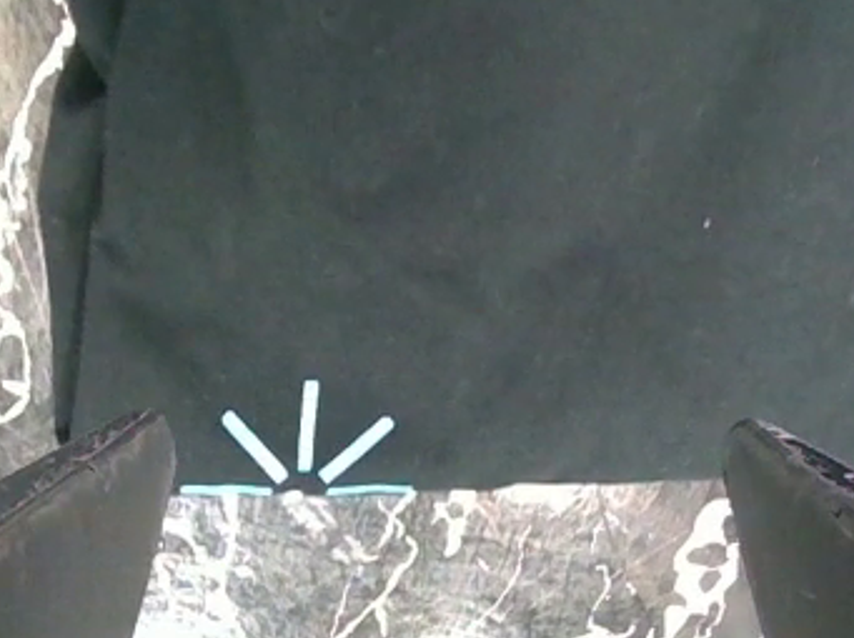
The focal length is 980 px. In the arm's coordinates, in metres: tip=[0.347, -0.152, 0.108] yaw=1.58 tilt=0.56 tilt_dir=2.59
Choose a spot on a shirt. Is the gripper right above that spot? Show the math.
Shirt: pixel (607, 83)
Where the gripper would land: (341, 276)
Gap right in the image ≈ 0.058 m
Gap up in the image ≈ 0.040 m
Image right, in the arm's axes = (cos(yaw), sin(yaw)) = (cos(1.58), sin(1.58)) = (-0.009, 1.000)
Image up, in the arm's axes = (-sin(yaw), cos(yaw)) = (-1.000, -0.009)
Move = gap right · image right + gap up · image up = 0.058 · (-0.009, 1.000) + 0.040 · (-1.000, -0.009) = (-0.041, 0.058) m
Target = tip + move = (0.347, -0.152) + (-0.041, 0.058) = (0.306, -0.094) m
Length of the move = √((-0.041)² + 0.058²) = 0.071 m
Lined up (within 0.02 m)? 0.071 ≥ 0.02, so no
